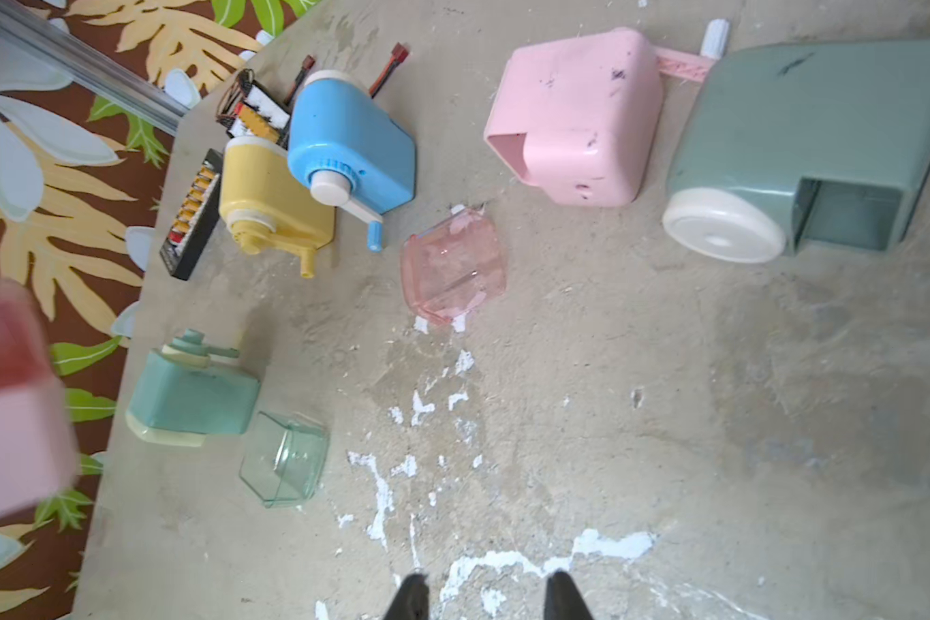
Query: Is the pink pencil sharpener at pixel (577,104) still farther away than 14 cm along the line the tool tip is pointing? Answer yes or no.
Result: yes
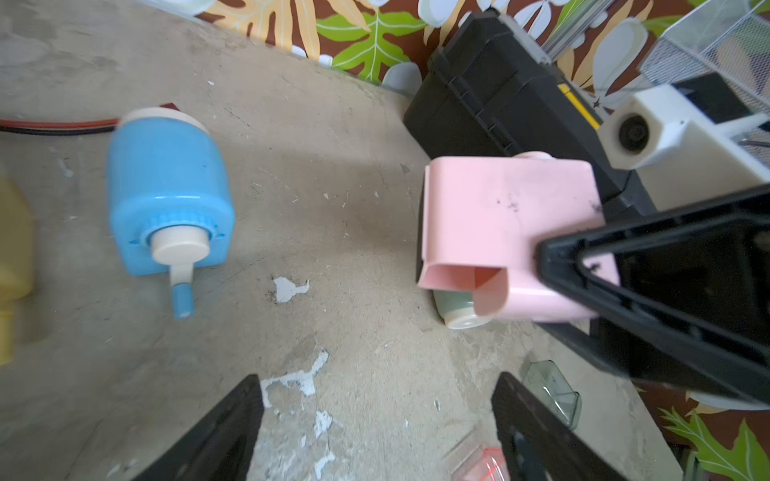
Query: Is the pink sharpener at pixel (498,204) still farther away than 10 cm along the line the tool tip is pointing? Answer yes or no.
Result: no
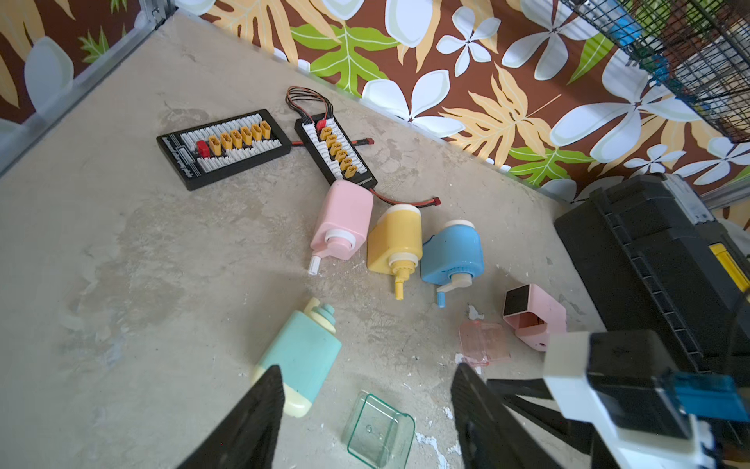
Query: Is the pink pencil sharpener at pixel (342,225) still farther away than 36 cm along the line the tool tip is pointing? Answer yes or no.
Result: no
